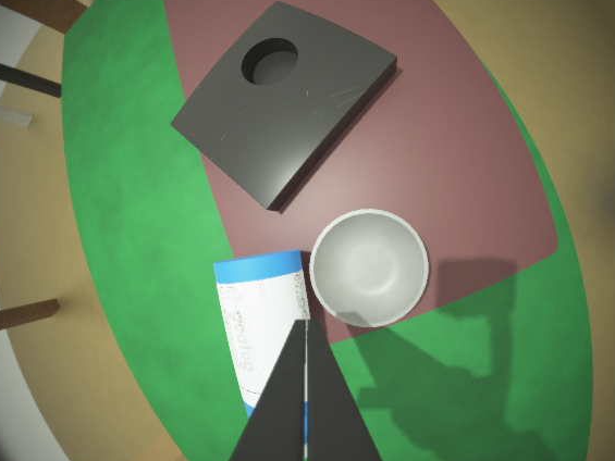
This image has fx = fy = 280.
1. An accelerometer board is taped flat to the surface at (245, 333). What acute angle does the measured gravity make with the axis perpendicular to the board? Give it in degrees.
6
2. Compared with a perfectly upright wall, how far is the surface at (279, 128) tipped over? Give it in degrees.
90
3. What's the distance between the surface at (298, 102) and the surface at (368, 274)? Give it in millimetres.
152
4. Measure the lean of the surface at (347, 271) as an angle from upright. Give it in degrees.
89
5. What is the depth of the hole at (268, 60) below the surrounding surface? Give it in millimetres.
24
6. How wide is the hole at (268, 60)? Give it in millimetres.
54
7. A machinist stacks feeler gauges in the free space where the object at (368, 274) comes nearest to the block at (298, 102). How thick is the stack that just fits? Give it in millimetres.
45
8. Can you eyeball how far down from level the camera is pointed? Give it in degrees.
77
